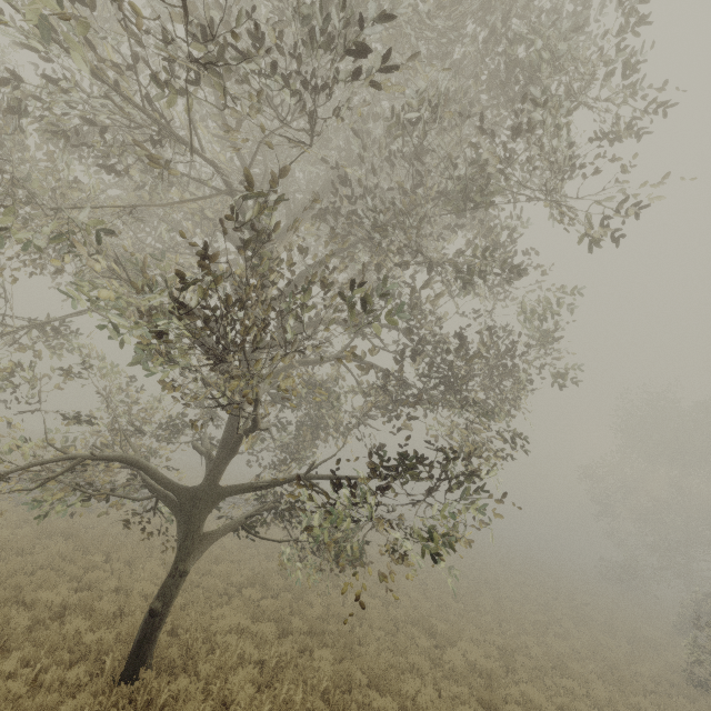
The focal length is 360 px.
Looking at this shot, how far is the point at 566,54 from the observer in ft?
25.3

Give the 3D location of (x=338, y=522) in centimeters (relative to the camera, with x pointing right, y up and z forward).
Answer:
(-28, -270, 574)

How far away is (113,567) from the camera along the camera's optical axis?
11305 millimetres

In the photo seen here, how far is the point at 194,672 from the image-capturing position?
7.53 meters

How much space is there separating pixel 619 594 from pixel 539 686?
2770 cm

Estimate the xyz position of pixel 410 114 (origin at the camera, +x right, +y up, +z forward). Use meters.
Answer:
(0.76, 3.33, 4.93)

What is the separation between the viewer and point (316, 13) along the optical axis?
11.2ft

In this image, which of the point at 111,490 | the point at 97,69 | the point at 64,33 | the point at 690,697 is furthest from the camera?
the point at 690,697

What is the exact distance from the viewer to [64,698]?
20.7ft

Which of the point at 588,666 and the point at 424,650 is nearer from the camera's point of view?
the point at 424,650

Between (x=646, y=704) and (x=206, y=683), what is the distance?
542 inches

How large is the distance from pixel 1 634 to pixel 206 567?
6.50 metres

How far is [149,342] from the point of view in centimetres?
536

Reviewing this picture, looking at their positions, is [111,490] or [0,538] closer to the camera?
[111,490]

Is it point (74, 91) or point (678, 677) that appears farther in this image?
point (678, 677)

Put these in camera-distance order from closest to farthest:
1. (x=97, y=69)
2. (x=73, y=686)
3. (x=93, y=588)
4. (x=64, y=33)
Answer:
1. (x=64, y=33)
2. (x=97, y=69)
3. (x=73, y=686)
4. (x=93, y=588)

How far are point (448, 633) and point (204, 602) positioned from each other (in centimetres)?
858

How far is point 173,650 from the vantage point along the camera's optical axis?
7.77 m

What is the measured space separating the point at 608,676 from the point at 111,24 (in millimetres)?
23075

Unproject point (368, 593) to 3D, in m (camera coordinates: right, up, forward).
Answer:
(0.54, -10.07, 15.02)

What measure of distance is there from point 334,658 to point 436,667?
3.52 metres

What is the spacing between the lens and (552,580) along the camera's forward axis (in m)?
28.8
